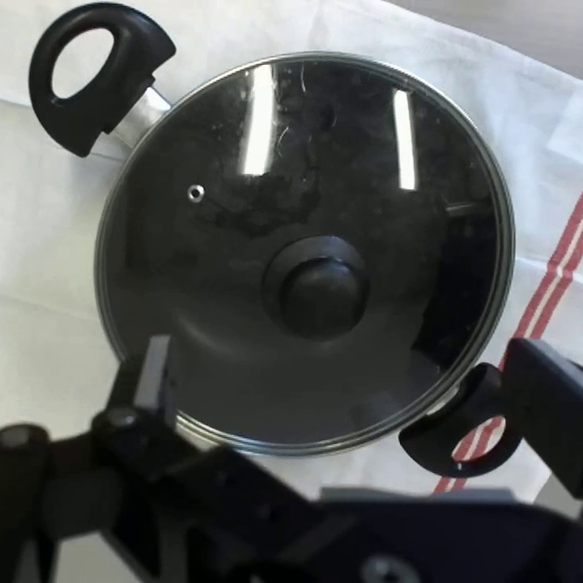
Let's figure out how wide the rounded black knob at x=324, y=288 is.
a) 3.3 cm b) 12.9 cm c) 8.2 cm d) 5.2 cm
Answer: d) 5.2 cm
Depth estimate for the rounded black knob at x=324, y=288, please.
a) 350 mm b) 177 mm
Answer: a) 350 mm
